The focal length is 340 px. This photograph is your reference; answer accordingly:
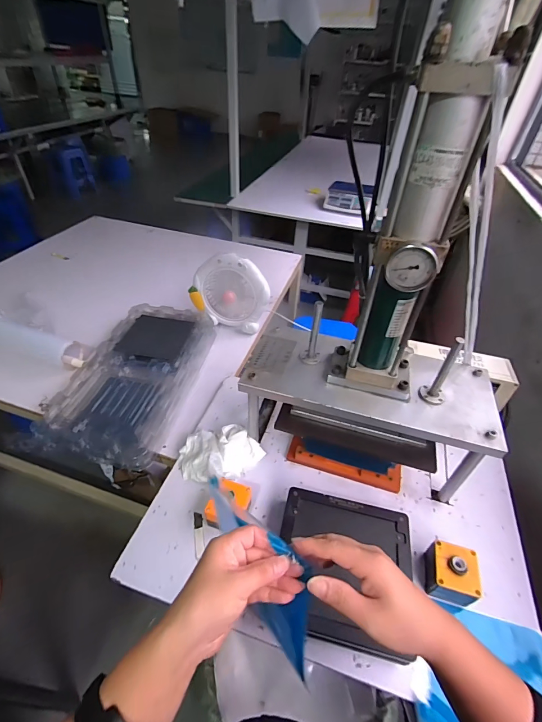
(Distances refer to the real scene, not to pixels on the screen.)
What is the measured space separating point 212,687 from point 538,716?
2.114ft

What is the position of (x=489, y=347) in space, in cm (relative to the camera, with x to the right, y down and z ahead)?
(72.9, -4.6, 113.8)

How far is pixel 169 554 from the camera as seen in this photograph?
63.2 centimetres

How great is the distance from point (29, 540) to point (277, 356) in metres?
1.091

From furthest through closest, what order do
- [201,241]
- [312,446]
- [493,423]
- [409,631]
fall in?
[201,241], [312,446], [493,423], [409,631]

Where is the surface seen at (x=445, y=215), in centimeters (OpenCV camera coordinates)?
(23.1, -19.4, 45.2)

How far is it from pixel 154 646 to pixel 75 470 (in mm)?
1167

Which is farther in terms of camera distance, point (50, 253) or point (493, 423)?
point (50, 253)

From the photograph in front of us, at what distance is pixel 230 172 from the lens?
1.899 m

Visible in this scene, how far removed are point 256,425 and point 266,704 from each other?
69.4cm

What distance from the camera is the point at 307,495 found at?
26.46 inches

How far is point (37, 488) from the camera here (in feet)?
3.912

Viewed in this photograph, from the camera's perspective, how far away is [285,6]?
1.463 metres

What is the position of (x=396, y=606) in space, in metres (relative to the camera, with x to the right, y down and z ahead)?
(0.108, 0.212, 0.294)

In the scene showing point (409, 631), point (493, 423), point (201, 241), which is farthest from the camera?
point (201, 241)

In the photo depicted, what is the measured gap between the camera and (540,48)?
140.6 centimetres

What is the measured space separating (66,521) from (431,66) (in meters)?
1.447

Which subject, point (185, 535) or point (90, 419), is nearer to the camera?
point (185, 535)

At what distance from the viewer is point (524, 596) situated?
623mm

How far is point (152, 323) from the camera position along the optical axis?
1.068 metres

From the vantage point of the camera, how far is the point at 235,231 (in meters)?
2.111

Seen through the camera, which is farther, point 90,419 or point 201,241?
point 201,241

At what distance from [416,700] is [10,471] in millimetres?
1345
